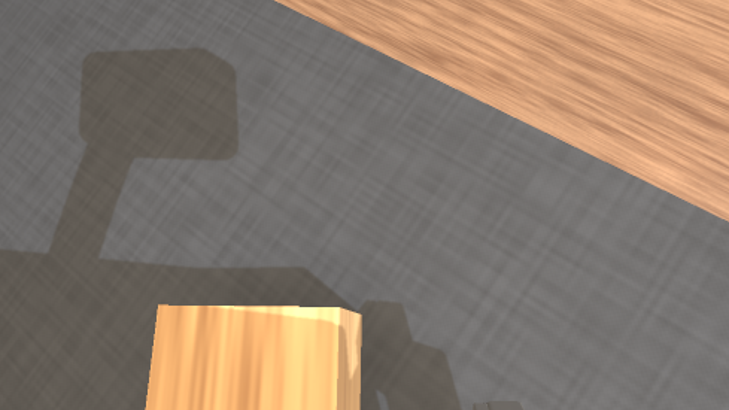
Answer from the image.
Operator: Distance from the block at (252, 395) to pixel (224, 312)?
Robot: 1.9 cm
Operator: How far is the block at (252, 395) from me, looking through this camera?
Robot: 10.4 cm
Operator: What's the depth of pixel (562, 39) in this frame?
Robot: 14.1 cm
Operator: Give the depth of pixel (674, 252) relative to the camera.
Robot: 11.9 cm
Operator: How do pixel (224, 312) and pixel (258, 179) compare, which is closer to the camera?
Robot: pixel (224, 312)
